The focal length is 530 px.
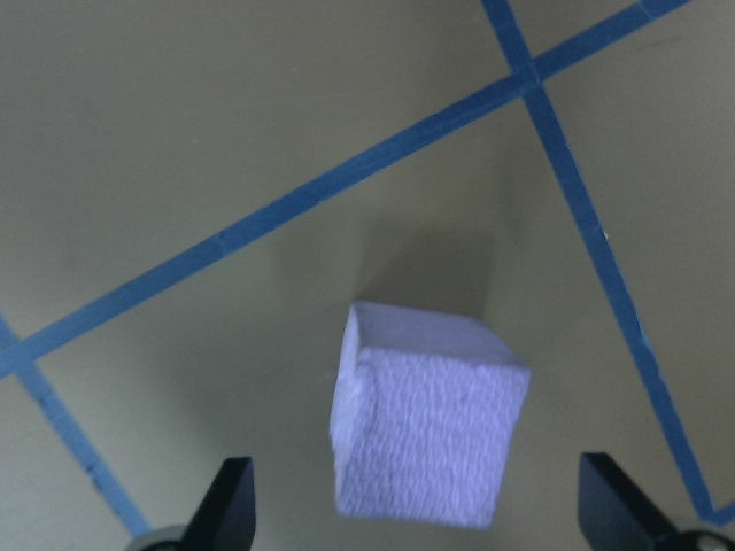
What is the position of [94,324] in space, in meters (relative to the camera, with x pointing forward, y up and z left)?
(0.222, -0.022, 0.117)

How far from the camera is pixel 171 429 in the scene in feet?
0.766

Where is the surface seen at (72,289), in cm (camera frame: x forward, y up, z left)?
(21.8, -0.7, 12.4)

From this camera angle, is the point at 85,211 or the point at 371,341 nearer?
the point at 371,341

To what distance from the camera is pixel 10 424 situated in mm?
227

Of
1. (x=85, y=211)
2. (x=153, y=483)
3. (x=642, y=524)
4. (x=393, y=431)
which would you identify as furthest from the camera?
(x=153, y=483)

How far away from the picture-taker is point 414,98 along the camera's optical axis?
21.6 centimetres

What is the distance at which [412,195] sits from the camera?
22.3 cm

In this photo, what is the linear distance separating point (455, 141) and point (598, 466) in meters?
0.137

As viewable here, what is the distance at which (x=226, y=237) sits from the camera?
220mm

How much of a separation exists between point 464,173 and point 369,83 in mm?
54

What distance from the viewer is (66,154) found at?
20.8 centimetres

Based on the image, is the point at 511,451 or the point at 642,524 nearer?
the point at 642,524

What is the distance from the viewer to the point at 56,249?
0.215 metres

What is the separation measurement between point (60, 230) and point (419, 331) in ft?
0.491

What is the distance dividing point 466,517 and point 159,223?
6.37 inches

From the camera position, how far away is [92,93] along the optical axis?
0.205 meters

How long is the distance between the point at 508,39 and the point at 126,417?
8.91 inches

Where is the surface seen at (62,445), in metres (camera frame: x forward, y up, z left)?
(0.231, -0.076, 0.136)

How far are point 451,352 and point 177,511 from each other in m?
0.155

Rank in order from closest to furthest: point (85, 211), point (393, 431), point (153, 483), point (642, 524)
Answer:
point (642, 524) → point (393, 431) → point (85, 211) → point (153, 483)

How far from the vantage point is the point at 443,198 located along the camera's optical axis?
224mm
